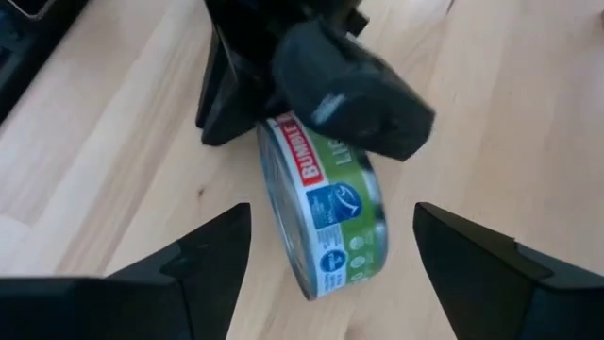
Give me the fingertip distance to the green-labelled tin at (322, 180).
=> 0.6 inches
